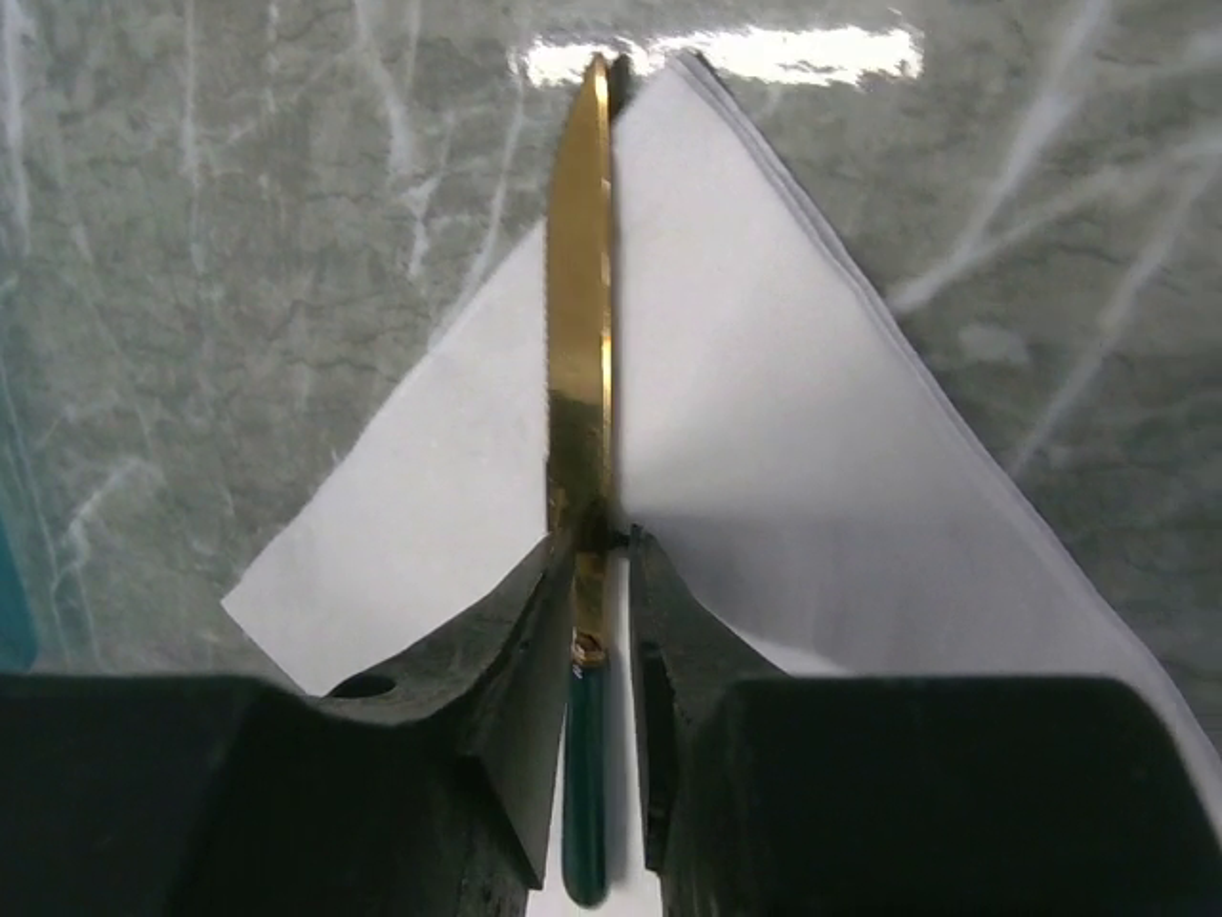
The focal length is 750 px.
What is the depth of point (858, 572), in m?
0.13
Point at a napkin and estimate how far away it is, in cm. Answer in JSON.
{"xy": [804, 469], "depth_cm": 12.6}
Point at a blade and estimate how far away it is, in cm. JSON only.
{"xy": [579, 211], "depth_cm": 12.4}
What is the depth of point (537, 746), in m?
0.09
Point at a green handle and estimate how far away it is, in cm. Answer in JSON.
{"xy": [583, 839], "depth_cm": 18.1}
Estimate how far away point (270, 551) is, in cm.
22.7
